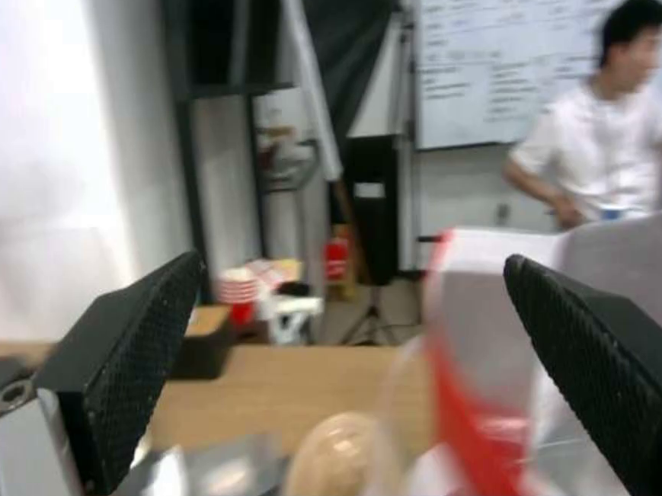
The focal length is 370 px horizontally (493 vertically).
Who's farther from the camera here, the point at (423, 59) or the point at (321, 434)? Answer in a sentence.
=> Of the point at (423, 59) and the point at (321, 434), the one with the larger depth is the point at (423, 59).
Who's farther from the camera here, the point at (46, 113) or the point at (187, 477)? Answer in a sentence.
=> Of the point at (46, 113) and the point at (187, 477), the one with the larger depth is the point at (46, 113).
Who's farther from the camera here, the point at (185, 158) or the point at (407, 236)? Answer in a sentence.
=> Of the point at (185, 158) and the point at (407, 236), the one with the larger depth is the point at (407, 236).
